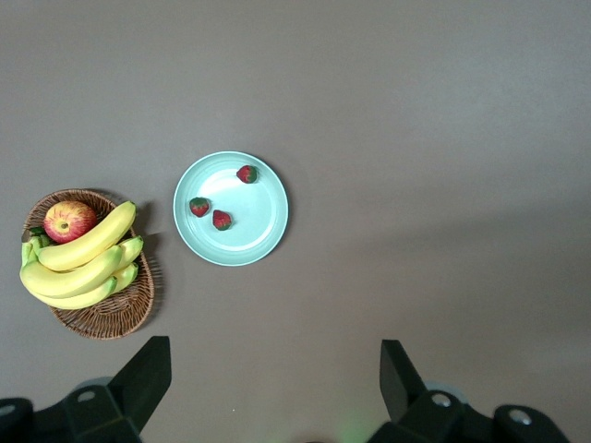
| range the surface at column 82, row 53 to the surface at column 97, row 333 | 0.494 m |
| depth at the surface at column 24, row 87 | 0.612 m |
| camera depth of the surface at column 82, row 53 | 0.601 m |
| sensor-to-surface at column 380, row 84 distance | 0.600 m |
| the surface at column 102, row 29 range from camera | 0.595 m |
